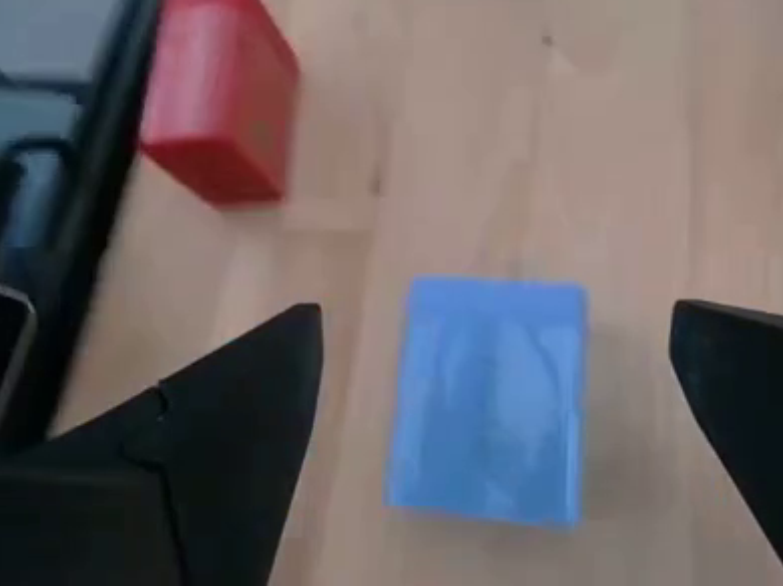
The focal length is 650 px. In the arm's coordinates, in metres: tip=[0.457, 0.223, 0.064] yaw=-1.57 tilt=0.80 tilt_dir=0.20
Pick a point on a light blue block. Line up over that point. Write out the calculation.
Light blue block: pixel (486, 396)
Where the gripper would land: (530, 382)
Offset right in the image ≈ -0.010 m
Offset up in the image ≈ -0.002 m
Image right, in the arm's axes = (cos(yaw), sin(yaw)) = (cos(-1.57), sin(-1.57)) = (0.001, -1.000)
Image up, in the arm's axes = (-sin(yaw), cos(yaw)) = (1.000, 0.001)
Move = offset right × image right + offset up × image up = -0.010 × (0.001, -1.000) + (-0.002) × (1.000, 0.001) = (-0.002, 0.010) m
Goal = tip + move = (0.457, 0.223) + (-0.002, 0.010) = (0.455, 0.233) m
Distance to move = √((-0.002)² + 0.010²) = 0.010 m
Lined up to begin with (within 0.02 m)? 0.010 < 0.02, so yes
